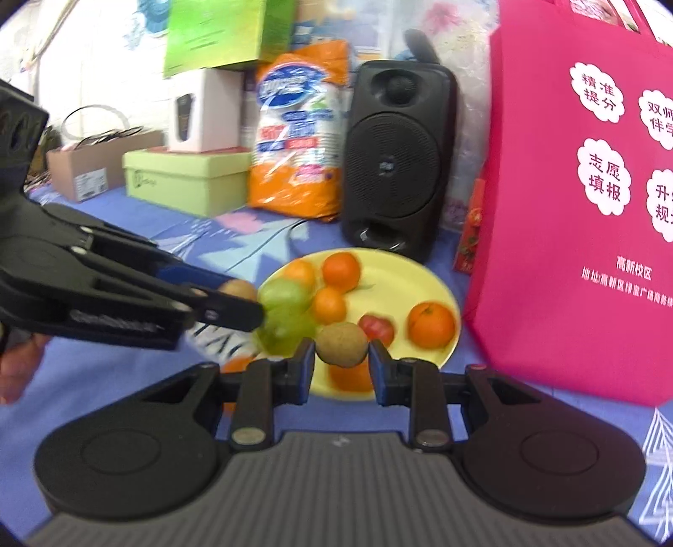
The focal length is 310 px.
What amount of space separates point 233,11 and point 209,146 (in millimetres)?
239

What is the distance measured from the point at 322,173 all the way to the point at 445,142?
0.18 meters

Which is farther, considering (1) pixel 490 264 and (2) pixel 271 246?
(2) pixel 271 246

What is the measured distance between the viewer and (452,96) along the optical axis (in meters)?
0.27

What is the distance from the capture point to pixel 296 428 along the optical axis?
18.9cm

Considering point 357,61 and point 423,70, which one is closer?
point 423,70

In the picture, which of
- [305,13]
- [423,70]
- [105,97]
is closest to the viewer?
[423,70]

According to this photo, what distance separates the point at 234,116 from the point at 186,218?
0.690ft

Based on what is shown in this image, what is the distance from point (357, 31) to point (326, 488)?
514mm

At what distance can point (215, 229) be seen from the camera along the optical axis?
41.4 centimetres

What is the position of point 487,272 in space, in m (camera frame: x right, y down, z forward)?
(0.107, 0.002, 0.211)

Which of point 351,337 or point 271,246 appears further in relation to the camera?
point 271,246

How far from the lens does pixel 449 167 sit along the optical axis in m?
0.31

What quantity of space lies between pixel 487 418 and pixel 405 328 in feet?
0.69

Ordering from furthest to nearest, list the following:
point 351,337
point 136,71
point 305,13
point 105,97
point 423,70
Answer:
point 105,97 > point 136,71 > point 305,13 > point 423,70 > point 351,337

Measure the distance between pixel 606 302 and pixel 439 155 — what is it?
0.22 meters

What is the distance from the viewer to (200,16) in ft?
1.23

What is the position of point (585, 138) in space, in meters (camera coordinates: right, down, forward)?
(0.220, -0.118, 0.198)

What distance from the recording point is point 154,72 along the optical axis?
1.890 ft

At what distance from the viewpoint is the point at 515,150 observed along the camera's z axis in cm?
21.0

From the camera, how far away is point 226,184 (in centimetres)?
44.1

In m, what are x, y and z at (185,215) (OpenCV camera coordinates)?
(-0.245, -0.087, 0.450)

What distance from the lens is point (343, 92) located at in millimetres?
413
